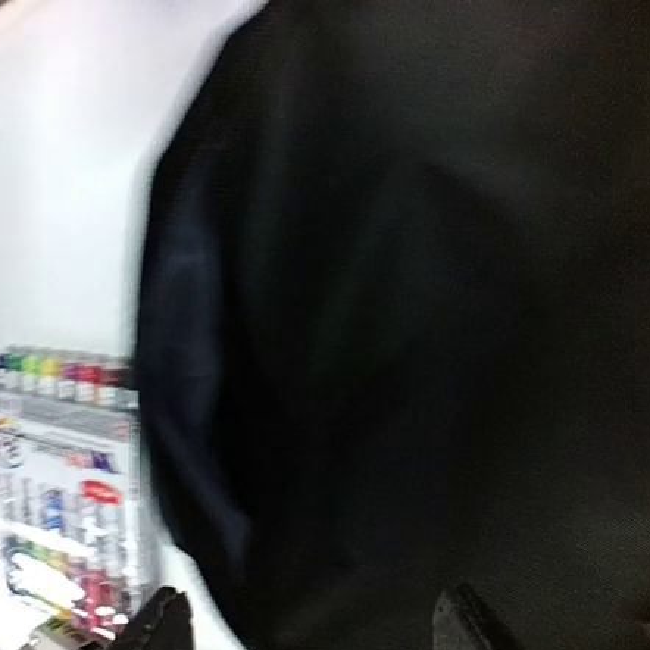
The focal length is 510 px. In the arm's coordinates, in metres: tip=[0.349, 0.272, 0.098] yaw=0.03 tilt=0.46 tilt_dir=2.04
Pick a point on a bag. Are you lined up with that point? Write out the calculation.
Bag: at (471, 283)
Spot straight below the gripper: (374, 488)
Offset right in the picture: about 0.033 m
Offset up in the picture: about 0.071 m
Picture right, in the arm's axes = (cos(yaw), sin(yaw)) = (cos(0.03), sin(0.03)) = (1.000, 0.030)
Picture up, in the arm's axes = (-sin(yaw), cos(yaw)) = (-0.030, 1.000)
Move = offset right * picture right + offset up * picture up = 0.033 * (1.000, 0.030) + 0.071 * (-0.030, 1.000) = (0.031, 0.072) m
New position = tip + move = (0.349, 0.272) + (0.031, 0.072) = (0.380, 0.344) m
Distance to move = sqrt(0.031^2 + 0.072^2) = 0.078 m
Lined up (within 0.02 m)? 0.078 >= 0.02, so no
